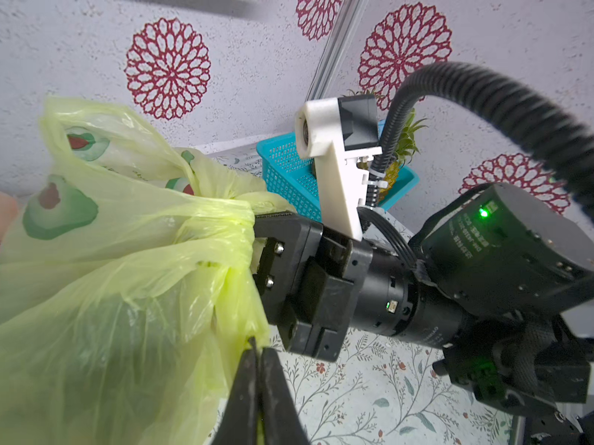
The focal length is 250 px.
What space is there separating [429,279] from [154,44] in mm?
486

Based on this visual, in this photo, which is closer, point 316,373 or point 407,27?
point 316,373

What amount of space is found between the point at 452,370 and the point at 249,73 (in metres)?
0.599

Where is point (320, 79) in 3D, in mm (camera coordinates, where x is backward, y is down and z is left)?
(-737, -392, -62)

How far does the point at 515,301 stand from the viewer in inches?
5.66

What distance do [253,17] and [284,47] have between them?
118 mm

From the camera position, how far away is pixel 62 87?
12.49 inches

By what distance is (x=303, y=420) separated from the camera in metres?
0.316

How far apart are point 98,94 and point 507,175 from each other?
0.795 meters

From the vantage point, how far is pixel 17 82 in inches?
10.92

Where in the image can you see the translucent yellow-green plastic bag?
(119,231)

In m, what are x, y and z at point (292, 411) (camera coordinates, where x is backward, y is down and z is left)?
(-0.065, 0.046, 0.002)

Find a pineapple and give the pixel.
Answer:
(392, 175)

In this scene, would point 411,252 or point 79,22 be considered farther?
point 79,22

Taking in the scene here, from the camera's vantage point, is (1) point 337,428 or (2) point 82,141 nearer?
(2) point 82,141

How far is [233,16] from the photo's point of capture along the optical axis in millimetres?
450

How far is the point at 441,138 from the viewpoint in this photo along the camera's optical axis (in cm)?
63.4

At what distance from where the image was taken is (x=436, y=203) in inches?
27.32

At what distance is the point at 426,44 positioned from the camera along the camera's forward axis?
23.17 inches
